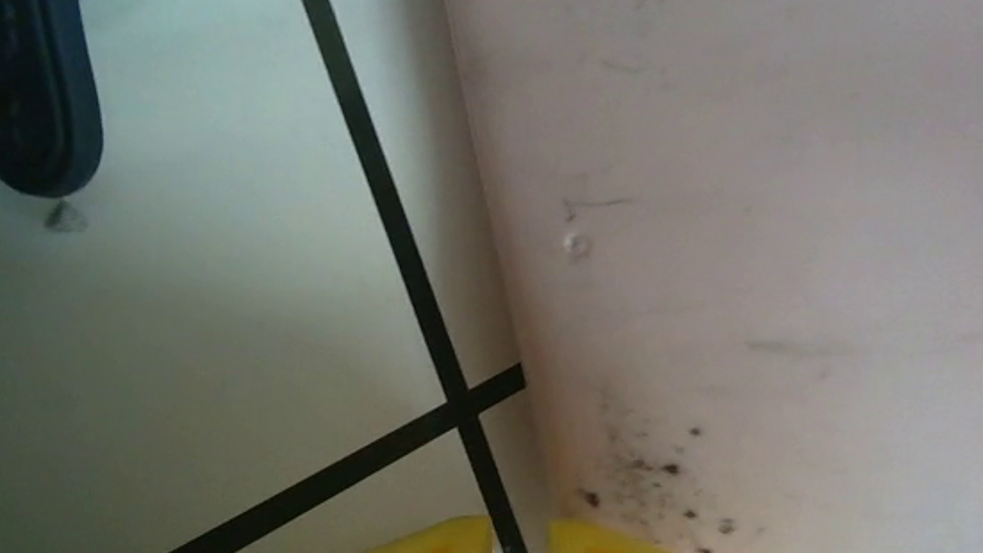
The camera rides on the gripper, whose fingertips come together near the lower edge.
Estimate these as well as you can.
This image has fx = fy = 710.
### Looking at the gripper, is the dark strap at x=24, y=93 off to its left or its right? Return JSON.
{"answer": "left"}

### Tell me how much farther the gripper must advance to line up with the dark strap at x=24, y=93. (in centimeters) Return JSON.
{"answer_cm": 0.7}

